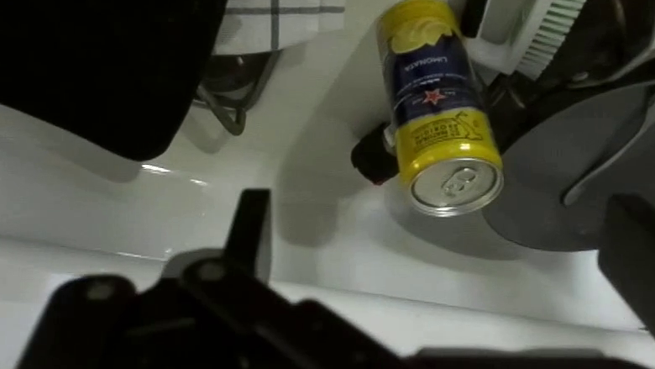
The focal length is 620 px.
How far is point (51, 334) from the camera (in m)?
0.096
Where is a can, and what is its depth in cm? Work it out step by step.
Location: (444, 138)
Endpoints: (392, 119), (480, 92)
Apparent span = √((480 - 392)² + (119 - 92)²) = 92 px
True span ≈ 5.3 cm
Depth = focal length · true span / apparent span = 620 · 5.3 / 92 = 35.7 cm
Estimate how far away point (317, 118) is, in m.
0.509
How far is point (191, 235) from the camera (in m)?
0.545
